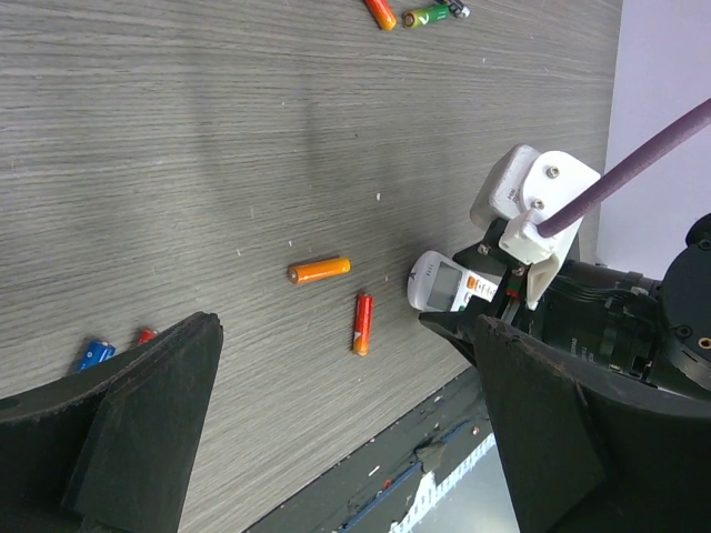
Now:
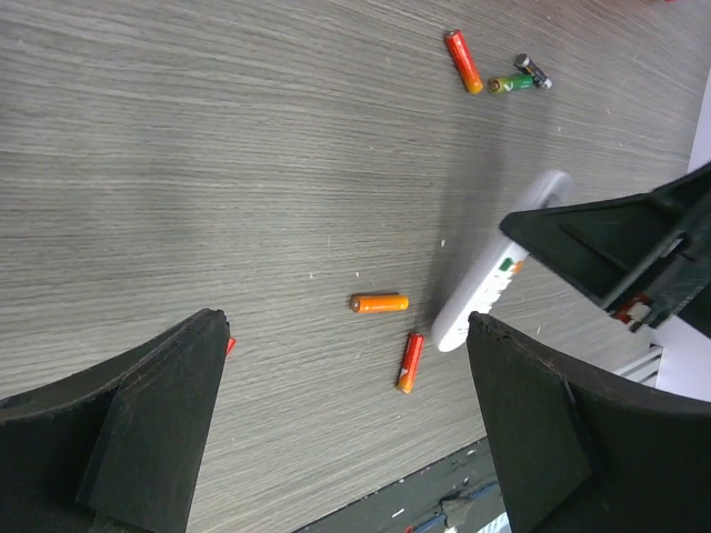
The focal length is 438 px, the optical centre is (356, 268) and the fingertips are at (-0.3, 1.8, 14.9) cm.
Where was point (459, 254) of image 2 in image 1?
[398, 206]
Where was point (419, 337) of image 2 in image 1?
[367, 297]
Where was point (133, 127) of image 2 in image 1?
out of view
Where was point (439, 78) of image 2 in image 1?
[347, 16]
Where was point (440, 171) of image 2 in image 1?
[364, 120]
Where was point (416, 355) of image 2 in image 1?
[367, 317]
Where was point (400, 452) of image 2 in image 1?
[367, 413]
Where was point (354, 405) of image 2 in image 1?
[311, 378]
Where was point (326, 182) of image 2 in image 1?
[237, 149]
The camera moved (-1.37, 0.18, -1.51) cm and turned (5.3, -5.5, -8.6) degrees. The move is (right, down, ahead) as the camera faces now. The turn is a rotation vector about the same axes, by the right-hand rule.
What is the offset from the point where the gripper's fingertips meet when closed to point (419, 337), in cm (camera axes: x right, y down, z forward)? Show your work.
Same point in image 1: (367, 297)
Lens distortion: small
With the camera's turn undone = (367, 297) rotated by (-5.3, 5.5, 8.6) degrees = (402, 343)
Disparity in x = 402 − 419 = -17 px
Pixels from centre = 402 − 356 = 46 px
Depth = (focal length × move right − pixels from centre × move ahead) ÷ disparity = (438 × (-1.37) − 46 × (-1.51)) ÷ (-17) = (-600.06 − (-69.46)) ÷ (-17) = -530.6 ÷ (-17) = 31.2 cm
Right of the camera = (x − centre x) × depth ÷ focal length = (419 − 356) × 31.2 ÷ 438 = 4.5 cm
Down from the camera = (y − centre y) × depth ÷ focal length = (337 − 268) × 31.2 ÷ 438 = 4.9 cm
From the fingertips = (right, down, depth) − fingertips = (4.5, 4.9, 31.2) − (-0.3, 1.8, 14.9) = (4.8, 3.1, 16.3) cm
Between the fingers? no
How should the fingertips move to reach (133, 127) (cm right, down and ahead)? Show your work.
Same point in image 1: out of view, so can't triangulate
Depth by eye ≈ 18.2 cm
Right of the camera ≈ -9.4 cm
Down from the camera ≈ -6.0 cm
From the fingertips = (right, down, depth) − fingertips = (-9.4, -6.0, 18.2) − (-0.3, 1.8, 14.9) = (-9.1, -7.8, 3.3) cm
Between the fingers? no
